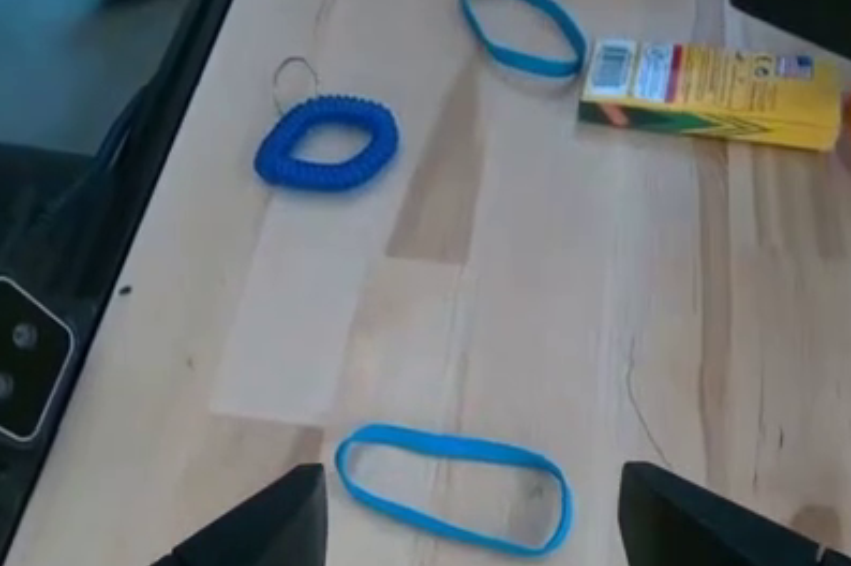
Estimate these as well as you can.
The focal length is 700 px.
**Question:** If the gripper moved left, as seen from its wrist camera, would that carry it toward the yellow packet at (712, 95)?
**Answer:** No

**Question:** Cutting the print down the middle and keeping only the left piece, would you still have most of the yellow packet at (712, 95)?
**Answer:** No

